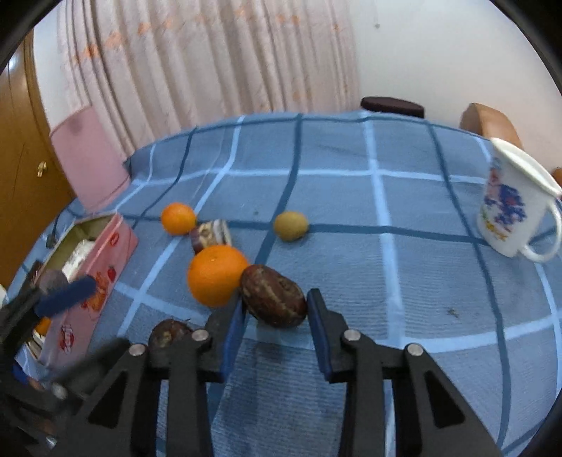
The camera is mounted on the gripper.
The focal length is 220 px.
Which one is closer up, the dark brown passion fruit located at (273, 296) or pixel (234, 283)? Answer in a sentence.
Answer: Between pixel (234, 283) and the dark brown passion fruit located at (273, 296), the nearer to the camera turns out to be the dark brown passion fruit located at (273, 296).
What's the distance to pixel (266, 145) from the camera position (meters)? No need to be exact. Tell me briefly.
Answer: From the lens, pixel (266, 145) is about 0.31 meters away.
How far is pixel (278, 423) from where the picture was taken (meters)? No need to be exact. Tell me briefly.
Answer: The z-distance from the camera to pixel (278, 423) is 0.09 meters.
In this image, is pixel (259, 329) over 0.06 meters away from the camera? (Y/N)
Answer: Y
Find the distance between pixel (260, 422) and the camera. Report lengths in meters. No need to be exact. Tell me briefly.
Answer: Along the camera's viewing axis, pixel (260, 422) is 0.09 meters out.
